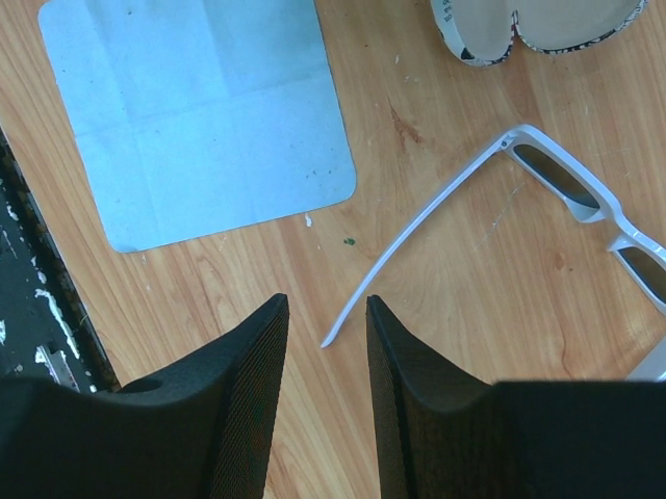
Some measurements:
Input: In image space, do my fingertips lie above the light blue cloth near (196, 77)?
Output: no
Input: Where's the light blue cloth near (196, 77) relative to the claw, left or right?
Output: left
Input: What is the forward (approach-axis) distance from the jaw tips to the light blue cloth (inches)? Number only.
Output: 5.4
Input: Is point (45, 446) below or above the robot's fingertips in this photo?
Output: below
